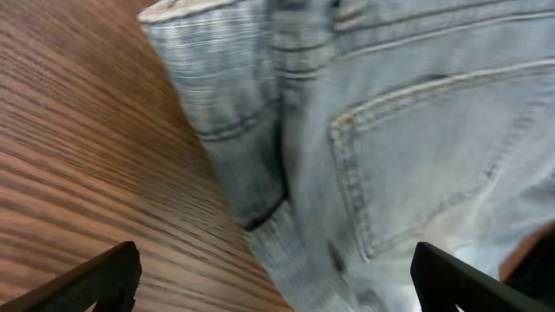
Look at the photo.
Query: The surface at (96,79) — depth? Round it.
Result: 3 inches, roughly.
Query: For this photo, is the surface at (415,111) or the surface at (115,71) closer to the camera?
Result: The surface at (115,71) is nearer the lens.
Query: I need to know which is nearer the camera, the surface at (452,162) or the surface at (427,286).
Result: The surface at (427,286) is nearer the lens.
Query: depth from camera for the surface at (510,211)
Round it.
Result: Looks like 9 inches.
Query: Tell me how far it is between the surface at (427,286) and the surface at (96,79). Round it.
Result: My estimate is 5 inches.
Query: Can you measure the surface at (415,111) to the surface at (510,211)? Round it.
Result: That's roughly 7 inches.
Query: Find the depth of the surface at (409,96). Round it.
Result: Somewhere near 5 inches.
